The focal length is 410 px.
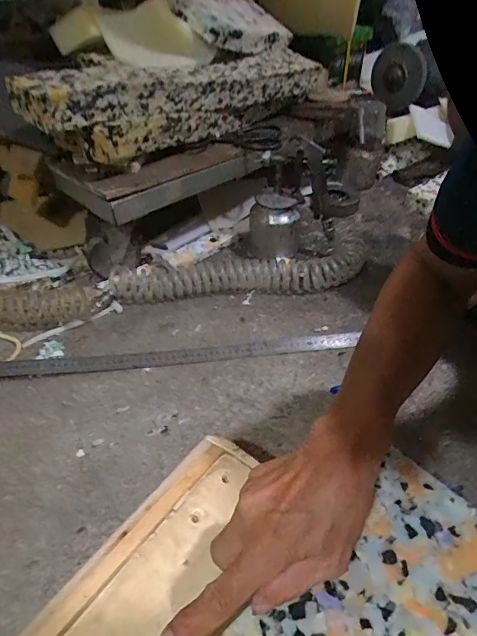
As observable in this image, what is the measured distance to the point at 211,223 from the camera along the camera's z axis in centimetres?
93.0

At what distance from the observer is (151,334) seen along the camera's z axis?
68.5cm

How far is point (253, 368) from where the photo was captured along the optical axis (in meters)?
0.63

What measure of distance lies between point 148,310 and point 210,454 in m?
0.37

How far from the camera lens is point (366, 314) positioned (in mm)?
726

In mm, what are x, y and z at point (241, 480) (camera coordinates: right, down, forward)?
(2, 156, 397)

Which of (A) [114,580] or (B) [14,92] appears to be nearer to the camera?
(A) [114,580]

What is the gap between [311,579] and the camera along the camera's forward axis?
10.43 inches

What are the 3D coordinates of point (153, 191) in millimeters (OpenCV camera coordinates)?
(-147, -220, 718)

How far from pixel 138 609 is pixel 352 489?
19.9cm

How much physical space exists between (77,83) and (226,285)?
40.5 centimetres

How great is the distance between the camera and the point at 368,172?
1115 mm

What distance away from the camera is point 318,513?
26.0 cm

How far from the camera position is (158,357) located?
64.1 centimetres

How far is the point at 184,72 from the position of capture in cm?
81.5

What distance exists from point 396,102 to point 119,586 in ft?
4.37

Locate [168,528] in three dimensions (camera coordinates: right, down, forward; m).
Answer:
(-0.062, 0.185, 0.364)

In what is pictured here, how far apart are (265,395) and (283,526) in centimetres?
33.8

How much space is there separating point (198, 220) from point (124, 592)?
0.72 meters

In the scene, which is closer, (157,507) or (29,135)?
(157,507)

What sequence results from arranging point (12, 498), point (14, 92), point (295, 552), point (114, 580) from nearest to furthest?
point (295, 552) < point (114, 580) < point (12, 498) < point (14, 92)

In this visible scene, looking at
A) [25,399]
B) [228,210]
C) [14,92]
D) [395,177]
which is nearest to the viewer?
[25,399]
